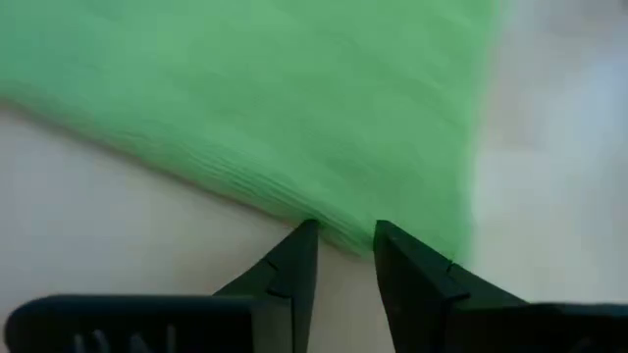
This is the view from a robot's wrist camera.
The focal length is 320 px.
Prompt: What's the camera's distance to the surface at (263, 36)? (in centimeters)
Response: Its depth is about 12.8cm.

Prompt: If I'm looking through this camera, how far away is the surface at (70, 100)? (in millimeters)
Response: Around 97mm.

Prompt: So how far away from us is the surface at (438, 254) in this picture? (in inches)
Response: I'd say 3.0in.

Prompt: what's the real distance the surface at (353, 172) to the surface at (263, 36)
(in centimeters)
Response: About 6.6cm.

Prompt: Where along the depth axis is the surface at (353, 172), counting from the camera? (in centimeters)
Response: 12.3cm, roughly.

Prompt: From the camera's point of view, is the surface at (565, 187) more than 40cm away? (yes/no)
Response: No

